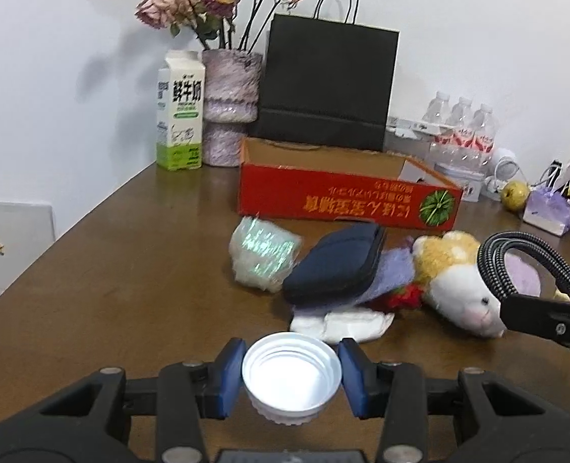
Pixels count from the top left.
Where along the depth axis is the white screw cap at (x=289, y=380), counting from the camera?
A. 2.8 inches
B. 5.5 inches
B
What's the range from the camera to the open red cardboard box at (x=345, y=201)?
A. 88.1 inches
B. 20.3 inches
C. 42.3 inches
B
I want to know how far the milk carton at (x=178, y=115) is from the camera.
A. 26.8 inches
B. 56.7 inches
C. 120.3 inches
A
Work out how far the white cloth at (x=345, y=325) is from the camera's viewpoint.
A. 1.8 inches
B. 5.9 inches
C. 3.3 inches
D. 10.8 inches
D
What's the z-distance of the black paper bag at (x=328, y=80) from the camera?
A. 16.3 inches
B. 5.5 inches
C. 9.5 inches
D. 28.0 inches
D
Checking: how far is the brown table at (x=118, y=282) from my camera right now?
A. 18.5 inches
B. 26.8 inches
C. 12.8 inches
C
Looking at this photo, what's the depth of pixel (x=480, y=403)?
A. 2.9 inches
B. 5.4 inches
A
